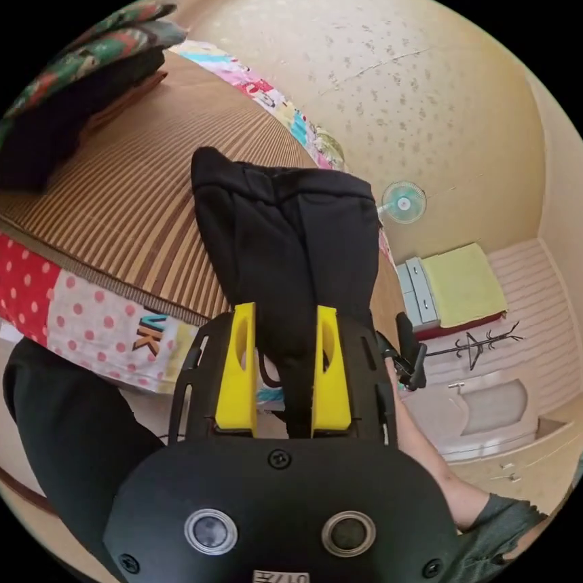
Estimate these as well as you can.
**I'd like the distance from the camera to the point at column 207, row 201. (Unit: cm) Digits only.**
23.9

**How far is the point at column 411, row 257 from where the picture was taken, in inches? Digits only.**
98.3

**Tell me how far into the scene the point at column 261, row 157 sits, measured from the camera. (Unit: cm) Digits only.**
46.3

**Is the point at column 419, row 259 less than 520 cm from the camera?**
Yes.

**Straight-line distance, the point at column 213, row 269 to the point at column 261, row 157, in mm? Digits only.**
412

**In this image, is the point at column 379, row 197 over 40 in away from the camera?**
Yes.

